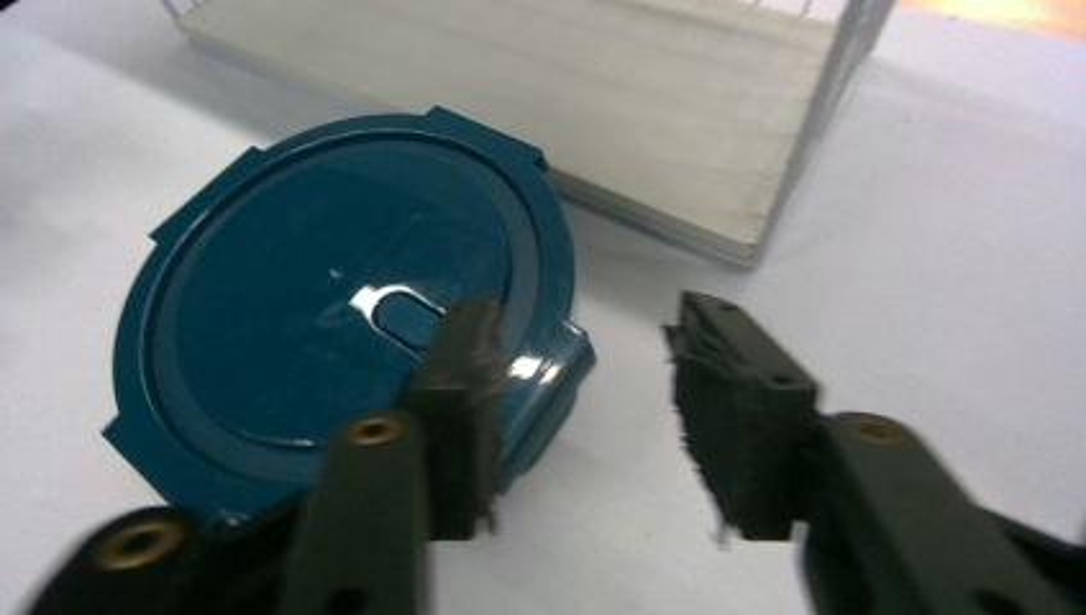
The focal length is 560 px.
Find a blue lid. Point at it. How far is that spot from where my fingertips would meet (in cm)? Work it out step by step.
Where the fingertips would meet: at (586, 339), depth ~ 11.2 cm
Blue lid: at (377, 221), depth ~ 18.8 cm
Ahead = object depth - fingertip depth = 18.8 - 11.2 = 7.6 cm
Right of the fingertips ~ -6.4 cm
Down from the fingertips ~ -3.5 cm
Distance = sqrt(ahead**2 + right**2 + down**2) = sqrt(7.6**2 + (-6.4)**2 + (-3.5)**2) = 10.5 cm
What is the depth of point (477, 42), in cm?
31.1
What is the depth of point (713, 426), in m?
0.086
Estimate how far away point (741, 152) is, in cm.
25.0
